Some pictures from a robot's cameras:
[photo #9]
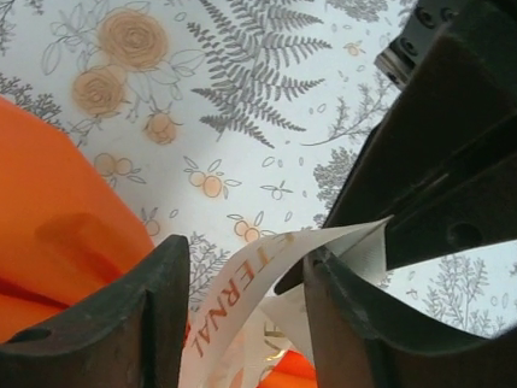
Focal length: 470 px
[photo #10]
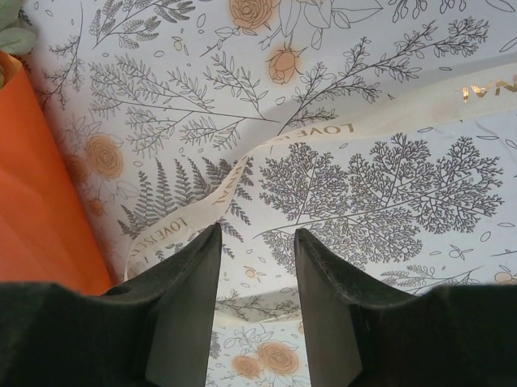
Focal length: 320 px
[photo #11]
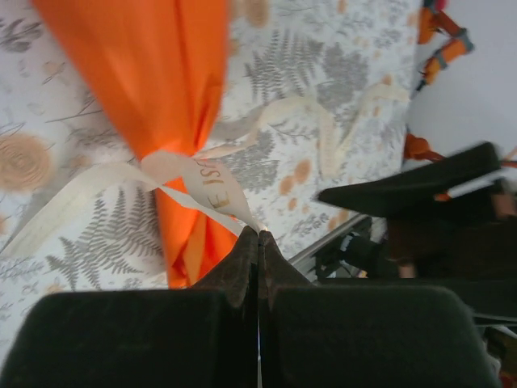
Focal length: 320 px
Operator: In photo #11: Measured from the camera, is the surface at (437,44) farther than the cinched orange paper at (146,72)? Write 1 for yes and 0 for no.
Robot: 1
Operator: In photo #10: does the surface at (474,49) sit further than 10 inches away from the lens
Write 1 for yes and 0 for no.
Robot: 0
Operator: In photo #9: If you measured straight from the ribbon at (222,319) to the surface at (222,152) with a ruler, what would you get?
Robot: 6.1 inches.
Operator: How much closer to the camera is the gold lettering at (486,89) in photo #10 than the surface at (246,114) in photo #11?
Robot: 9.2 inches.
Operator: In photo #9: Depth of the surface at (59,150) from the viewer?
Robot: 7.8 inches.
